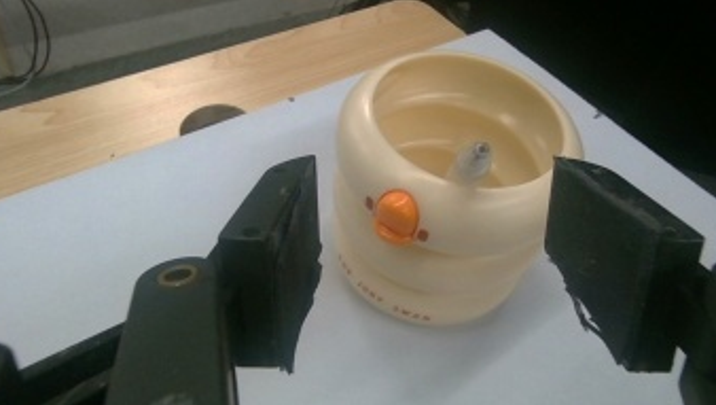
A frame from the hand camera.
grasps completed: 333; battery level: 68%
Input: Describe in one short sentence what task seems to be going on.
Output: The gripper seems to be lining up to grasp a round container on the table.
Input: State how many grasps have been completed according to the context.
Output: 333 grasps
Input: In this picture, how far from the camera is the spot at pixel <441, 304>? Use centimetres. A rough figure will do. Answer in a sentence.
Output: The range from the camera to the spot at pixel <441, 304> is 21 cm.
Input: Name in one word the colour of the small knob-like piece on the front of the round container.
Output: Orange
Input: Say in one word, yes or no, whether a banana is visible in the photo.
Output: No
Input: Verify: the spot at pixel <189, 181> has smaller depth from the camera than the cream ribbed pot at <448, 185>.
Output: no
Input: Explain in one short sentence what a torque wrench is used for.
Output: A torque wrench is used to tighten bolts or nuts to a set torque.
